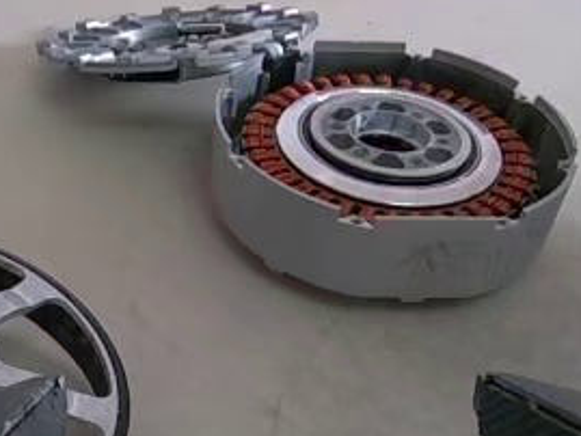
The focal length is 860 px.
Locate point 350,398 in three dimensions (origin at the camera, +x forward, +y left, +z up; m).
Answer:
(0.188, -0.013, -0.040)

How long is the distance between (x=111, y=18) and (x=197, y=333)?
0.170 meters

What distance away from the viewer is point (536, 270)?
23.7 centimetres

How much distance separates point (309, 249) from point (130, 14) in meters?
0.162

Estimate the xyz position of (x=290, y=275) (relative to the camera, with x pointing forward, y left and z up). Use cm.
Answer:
(22.1, 0.0, -1.5)

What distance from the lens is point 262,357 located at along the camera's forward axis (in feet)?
0.638

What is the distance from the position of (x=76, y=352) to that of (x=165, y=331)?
26mm

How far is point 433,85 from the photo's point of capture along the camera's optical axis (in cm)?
26.8

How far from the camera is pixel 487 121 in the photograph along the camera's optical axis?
0.252 meters

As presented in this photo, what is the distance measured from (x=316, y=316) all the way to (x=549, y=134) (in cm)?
8.5

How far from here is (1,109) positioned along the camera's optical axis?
26.5 cm

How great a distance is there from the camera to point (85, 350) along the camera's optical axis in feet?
0.564

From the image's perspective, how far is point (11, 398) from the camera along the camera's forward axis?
0.090 meters

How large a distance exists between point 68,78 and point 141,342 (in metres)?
0.126

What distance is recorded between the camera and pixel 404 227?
0.204 meters

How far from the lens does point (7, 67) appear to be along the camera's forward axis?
0.287 m

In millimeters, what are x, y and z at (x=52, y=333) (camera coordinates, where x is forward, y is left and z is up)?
(180, 52, -25)

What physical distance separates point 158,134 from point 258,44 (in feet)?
0.133
